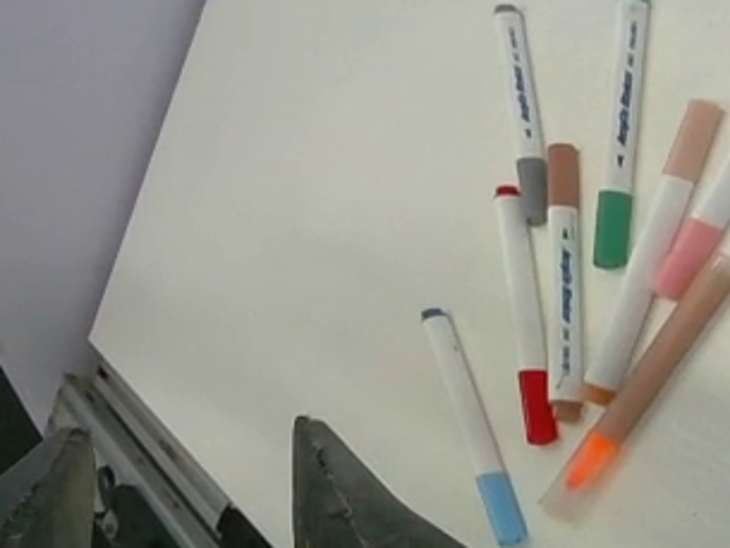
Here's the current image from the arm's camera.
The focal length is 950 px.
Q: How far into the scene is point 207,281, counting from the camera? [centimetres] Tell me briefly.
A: The distance between the lens and point 207,281 is 68.0 cm.
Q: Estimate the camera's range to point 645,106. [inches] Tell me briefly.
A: The depth of point 645,106 is 16.2 in.
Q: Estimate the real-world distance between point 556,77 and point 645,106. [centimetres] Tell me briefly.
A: From point 556,77 to point 645,106 it is 5.6 cm.
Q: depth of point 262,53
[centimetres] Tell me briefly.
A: The distance between the lens and point 262,53 is 69.9 cm.
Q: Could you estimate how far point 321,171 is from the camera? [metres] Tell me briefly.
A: Point 321,171 is at a depth of 0.595 m.
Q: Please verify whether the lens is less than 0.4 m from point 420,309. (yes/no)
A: No
